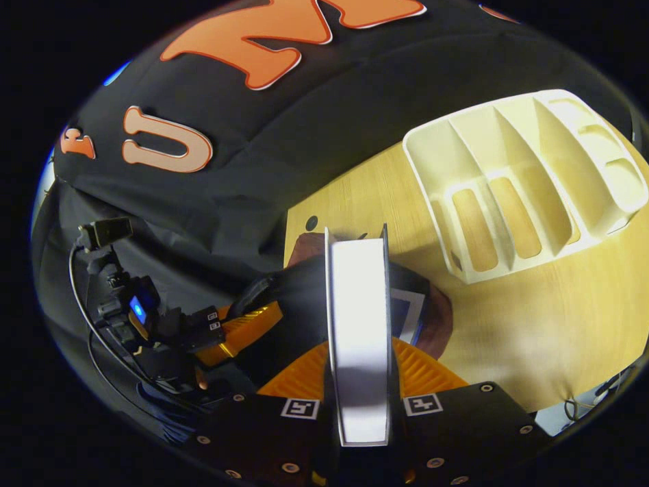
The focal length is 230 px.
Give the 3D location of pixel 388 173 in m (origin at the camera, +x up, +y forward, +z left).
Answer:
(0.211, 0.539, -0.164)

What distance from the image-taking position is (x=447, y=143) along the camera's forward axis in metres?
0.28

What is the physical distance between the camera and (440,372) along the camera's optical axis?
3.20 inches

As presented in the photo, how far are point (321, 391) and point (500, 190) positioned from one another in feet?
1.48

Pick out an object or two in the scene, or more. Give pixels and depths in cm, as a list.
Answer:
- bag (435, 326): 29.9 cm
- cream bookshelf (522, 181): 27.7 cm

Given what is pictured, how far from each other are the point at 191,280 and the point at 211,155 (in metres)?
0.47

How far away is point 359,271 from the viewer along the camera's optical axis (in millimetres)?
125

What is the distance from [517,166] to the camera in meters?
0.28

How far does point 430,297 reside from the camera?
1.072 feet

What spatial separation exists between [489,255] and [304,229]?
54.8 centimetres

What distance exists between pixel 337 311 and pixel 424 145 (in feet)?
1.04

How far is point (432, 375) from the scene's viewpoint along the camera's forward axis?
8.1cm

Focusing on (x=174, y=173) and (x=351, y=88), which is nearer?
(x=351, y=88)

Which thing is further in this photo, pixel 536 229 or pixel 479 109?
pixel 536 229

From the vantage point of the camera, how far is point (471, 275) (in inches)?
12.37

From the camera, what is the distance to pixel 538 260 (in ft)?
0.76

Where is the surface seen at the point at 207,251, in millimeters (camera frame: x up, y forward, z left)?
(-31, 752, 447)

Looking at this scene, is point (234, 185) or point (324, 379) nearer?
point (324, 379)
